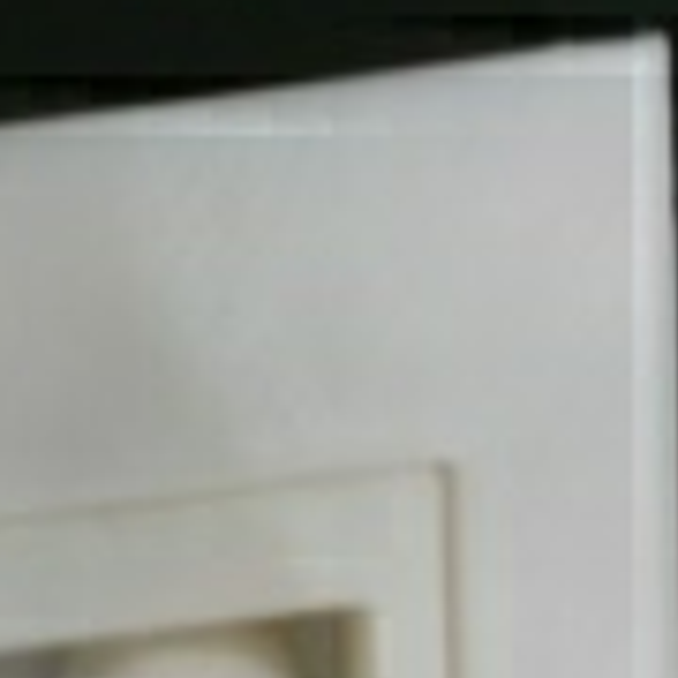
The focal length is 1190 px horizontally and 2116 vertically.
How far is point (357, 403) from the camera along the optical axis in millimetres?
112

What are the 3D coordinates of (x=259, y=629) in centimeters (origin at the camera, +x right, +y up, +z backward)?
(-0.8, -1.6, -11.8)

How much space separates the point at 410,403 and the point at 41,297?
0.035 meters

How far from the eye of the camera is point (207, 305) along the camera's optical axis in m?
0.109

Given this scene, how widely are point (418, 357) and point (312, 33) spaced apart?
3.3 cm

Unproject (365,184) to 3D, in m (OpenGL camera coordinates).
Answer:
(0.002, 0.008, -0.111)

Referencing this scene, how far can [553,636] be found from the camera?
11.7 centimetres

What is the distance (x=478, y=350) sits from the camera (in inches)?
4.48

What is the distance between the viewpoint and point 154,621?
111 millimetres

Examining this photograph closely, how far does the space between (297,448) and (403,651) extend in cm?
1.5

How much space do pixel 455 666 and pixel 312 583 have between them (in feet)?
0.047

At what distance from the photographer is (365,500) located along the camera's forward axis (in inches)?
4.47

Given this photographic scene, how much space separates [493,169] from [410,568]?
0.022 m

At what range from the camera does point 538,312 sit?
0.114 metres

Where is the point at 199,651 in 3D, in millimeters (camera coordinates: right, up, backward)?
(-14, -17, -117)

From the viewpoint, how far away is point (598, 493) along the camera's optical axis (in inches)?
4.58

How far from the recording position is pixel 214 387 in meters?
0.110

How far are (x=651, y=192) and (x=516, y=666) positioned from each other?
28 millimetres
